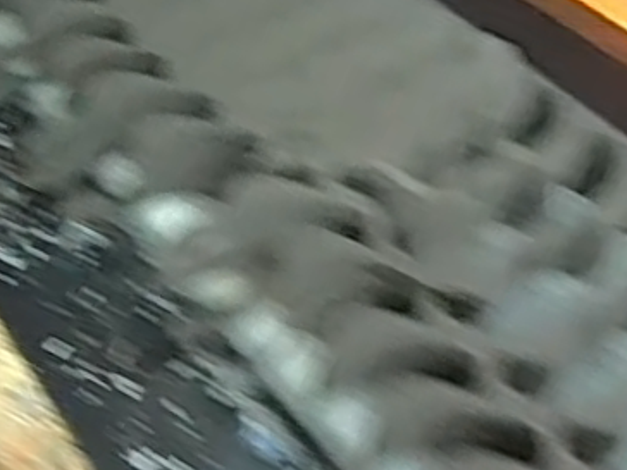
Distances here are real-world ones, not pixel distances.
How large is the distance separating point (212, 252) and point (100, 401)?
0.124m

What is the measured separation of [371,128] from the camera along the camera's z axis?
0.714 meters

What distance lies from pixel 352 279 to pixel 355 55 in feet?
0.614

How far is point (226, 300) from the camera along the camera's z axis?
69.4cm

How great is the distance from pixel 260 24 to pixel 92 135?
0.147 meters

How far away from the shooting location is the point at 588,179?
76.7 centimetres

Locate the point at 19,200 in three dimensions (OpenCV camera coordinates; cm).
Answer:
(-23.0, -2.8, 77.9)

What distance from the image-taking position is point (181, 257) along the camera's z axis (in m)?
0.664

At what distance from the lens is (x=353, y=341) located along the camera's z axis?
616mm

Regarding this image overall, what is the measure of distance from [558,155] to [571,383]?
16.9 cm

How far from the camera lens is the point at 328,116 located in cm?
70.1

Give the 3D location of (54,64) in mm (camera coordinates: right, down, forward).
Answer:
(-199, -133, 769)

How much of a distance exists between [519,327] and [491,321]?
0.017 metres

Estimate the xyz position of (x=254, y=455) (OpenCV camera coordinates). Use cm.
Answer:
(-4.0, 14.2, 66.5)

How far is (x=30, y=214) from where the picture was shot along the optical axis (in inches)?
30.29

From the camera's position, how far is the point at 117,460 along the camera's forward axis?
63.6cm

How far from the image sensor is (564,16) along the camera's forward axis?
775 mm
